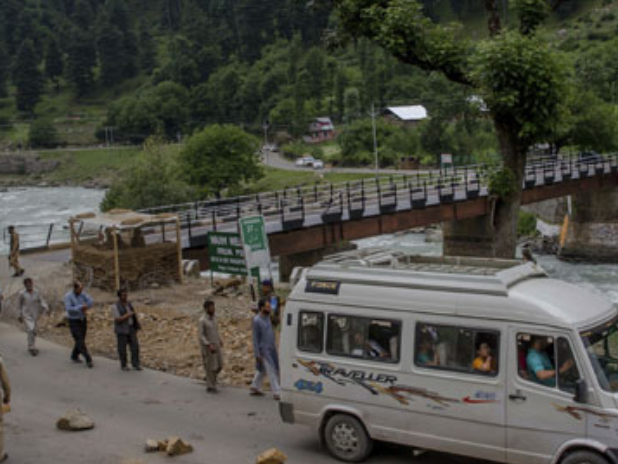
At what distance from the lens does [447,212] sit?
1464 inches

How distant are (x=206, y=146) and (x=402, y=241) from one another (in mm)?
21874

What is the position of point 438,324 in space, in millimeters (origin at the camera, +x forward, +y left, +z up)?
(9175, -1426, -1015)

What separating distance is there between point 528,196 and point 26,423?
113 feet

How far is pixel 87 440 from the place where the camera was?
1127 centimetres

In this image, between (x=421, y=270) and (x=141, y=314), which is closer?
(x=421, y=270)

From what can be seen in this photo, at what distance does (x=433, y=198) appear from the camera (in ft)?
120

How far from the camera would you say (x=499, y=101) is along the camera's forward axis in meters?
17.1

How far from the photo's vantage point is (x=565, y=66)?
1712cm

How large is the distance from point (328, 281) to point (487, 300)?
2033mm

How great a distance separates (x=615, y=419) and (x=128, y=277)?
15.8m

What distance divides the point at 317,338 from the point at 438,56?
1019 cm

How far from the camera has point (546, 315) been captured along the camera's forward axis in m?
8.55

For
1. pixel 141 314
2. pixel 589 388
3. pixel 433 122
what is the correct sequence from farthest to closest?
pixel 433 122
pixel 141 314
pixel 589 388

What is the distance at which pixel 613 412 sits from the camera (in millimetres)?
8173

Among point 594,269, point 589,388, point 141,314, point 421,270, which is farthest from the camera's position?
point 594,269

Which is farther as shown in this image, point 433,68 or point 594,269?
point 594,269

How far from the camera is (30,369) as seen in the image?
1514 centimetres

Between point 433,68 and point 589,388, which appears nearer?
point 589,388

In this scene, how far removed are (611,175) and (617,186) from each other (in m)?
1.10

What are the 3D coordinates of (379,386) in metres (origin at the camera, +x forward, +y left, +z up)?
(9.57, -0.81, -1.77)

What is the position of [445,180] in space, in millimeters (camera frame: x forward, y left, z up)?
(39933, -6518, 2427)

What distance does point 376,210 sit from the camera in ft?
110
